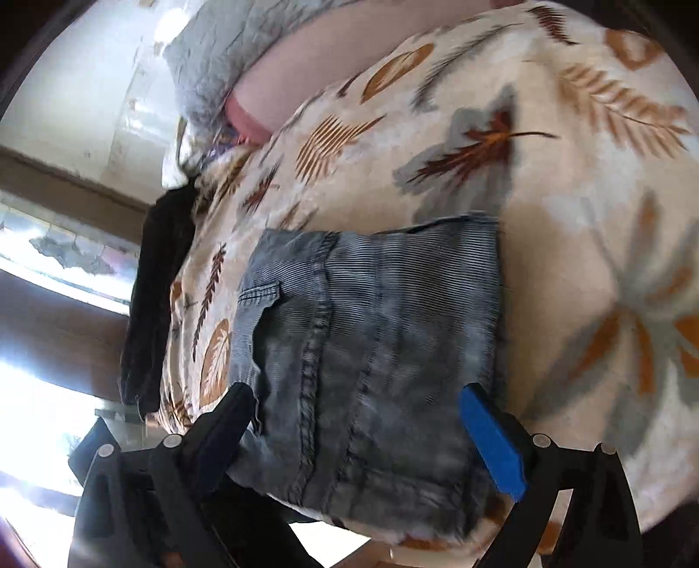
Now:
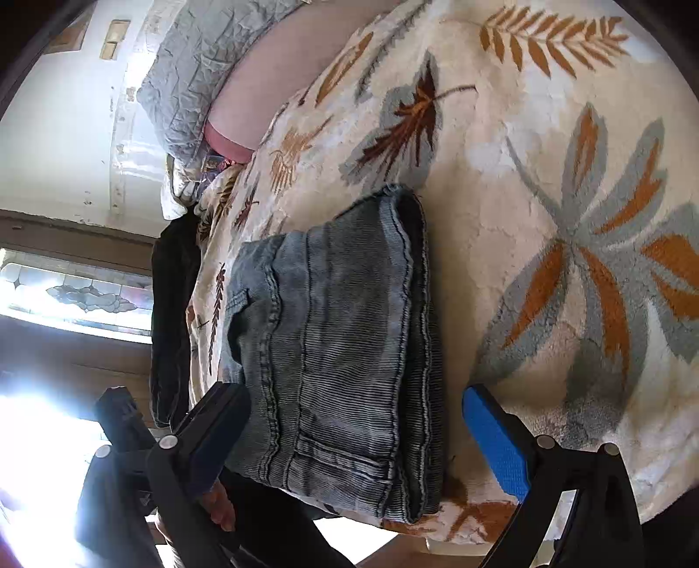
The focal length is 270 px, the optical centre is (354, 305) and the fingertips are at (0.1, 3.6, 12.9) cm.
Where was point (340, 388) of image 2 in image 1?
[409, 414]
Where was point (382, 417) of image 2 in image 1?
[456, 446]
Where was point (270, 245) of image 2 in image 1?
[318, 242]
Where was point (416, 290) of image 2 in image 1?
[497, 327]
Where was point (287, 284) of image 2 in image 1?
[342, 290]
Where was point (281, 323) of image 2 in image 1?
[331, 331]
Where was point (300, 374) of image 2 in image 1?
[355, 393]
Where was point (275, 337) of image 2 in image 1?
[328, 348]
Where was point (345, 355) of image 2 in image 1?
[417, 382]
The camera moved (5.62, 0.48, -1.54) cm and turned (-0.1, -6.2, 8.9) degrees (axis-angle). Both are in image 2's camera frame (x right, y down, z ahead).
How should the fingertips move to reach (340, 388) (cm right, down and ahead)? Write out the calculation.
In image 1: (409, 414)
Lens distortion: small
With the camera's turn undone = (409, 414) rotated by (0.1, 6.2, -8.9) degrees = (457, 405)
Disparity in x = 457 − 340 = 117 px
Pixels from centre = 457 − 354 = 103 px
Depth = (focal length × move right − pixels from centre × move ahead) / disparity = (270 × 5.62 − 103 × (-1.54)) / 117 = (1517.4 − (-158.62)) / 117 = 1676.02 / 117 = 14.3 cm
Right of the camera ≈ -0.8 cm
Down from the camera ≈ 4.6 cm
From the fingertips = (right, down, depth) − fingertips = (-0.8, 4.6, 14.3) − (0.1, 3.6, 12.9) = (-0.9, 1.0, 1.4) cm
Would the fingertips close on that exact spot? maybe
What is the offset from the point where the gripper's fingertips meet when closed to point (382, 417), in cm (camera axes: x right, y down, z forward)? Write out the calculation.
In image 1: (456, 446)
Lens distortion: too large to triangulate
Estimated depth ≈ 11.9 cm
Right of the camera ≈ 1.3 cm
Down from the camera ≈ 5.3 cm
From the fingertips = (right, down, depth) − fingertips = (1.3, 5.3, 11.9) − (0.1, 3.6, 12.9) = (1.2, 1.7, -1.0) cm
Would the fingertips close on that exact spot? maybe
